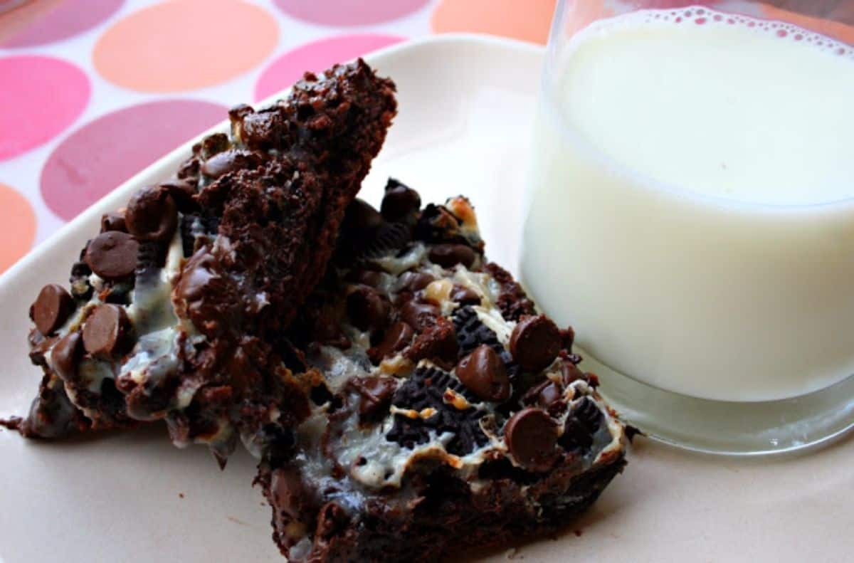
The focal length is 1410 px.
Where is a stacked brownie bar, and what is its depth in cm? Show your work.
Position in the image: (208, 272)
Edge pixels: (54, 436), (375, 77)
Apparent size = √((375 − 54)² + (436 − 77)²) = 482 px
Actual size ≈ 7.6 cm
Depth = focal length × actual size / apparent size = 1410 × 7.6 / 482 = 22.2 cm
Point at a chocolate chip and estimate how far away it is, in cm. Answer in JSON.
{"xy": [532, 438], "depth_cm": 21.6}
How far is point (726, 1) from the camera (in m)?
0.25
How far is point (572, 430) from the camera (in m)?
0.22
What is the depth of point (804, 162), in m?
0.22
